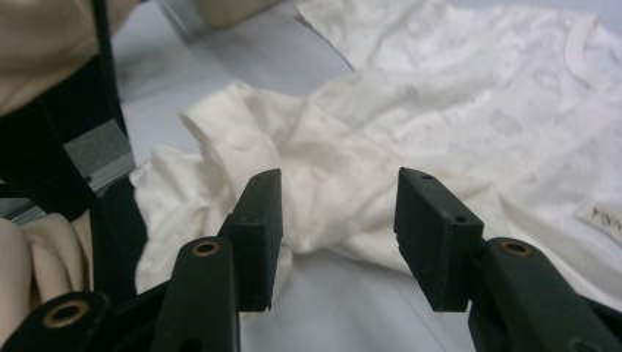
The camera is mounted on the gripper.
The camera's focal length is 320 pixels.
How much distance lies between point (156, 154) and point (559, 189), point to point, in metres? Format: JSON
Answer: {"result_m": 0.248}
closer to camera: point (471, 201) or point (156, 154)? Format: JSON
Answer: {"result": "point (471, 201)"}
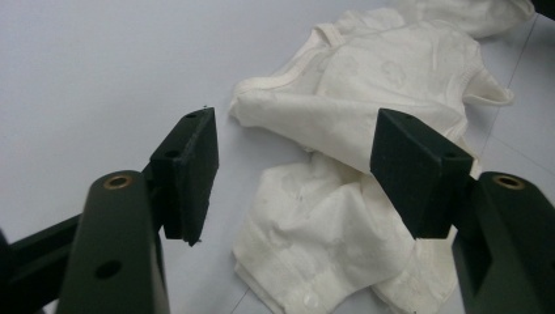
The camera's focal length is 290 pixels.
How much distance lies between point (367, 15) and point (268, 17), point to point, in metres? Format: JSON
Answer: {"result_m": 0.104}
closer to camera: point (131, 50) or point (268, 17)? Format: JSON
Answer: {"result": "point (131, 50)"}
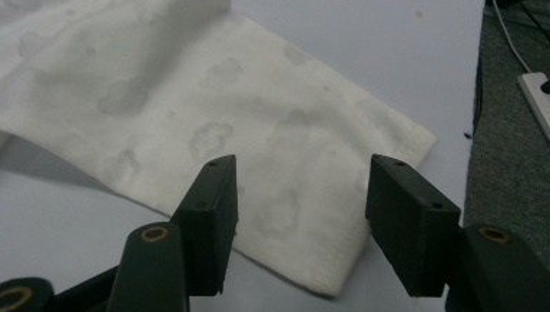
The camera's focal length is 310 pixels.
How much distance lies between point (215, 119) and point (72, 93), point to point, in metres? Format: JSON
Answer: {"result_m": 0.061}
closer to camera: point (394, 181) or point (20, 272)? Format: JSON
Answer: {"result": "point (394, 181)"}
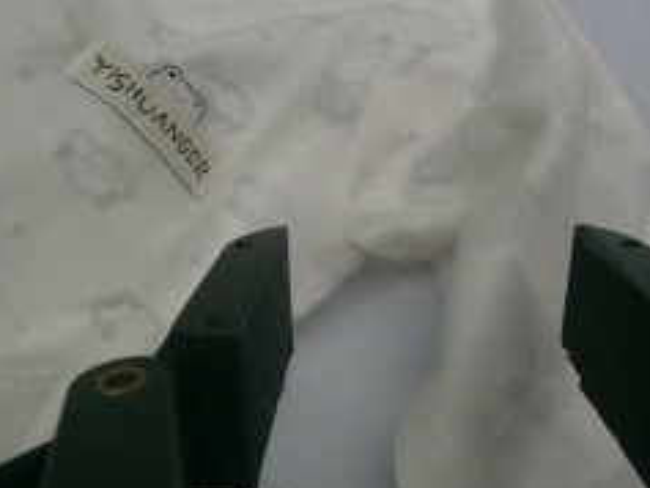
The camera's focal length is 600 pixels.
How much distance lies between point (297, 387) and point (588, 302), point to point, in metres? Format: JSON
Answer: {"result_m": 0.072}
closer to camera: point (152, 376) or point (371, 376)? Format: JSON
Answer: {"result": "point (152, 376)"}
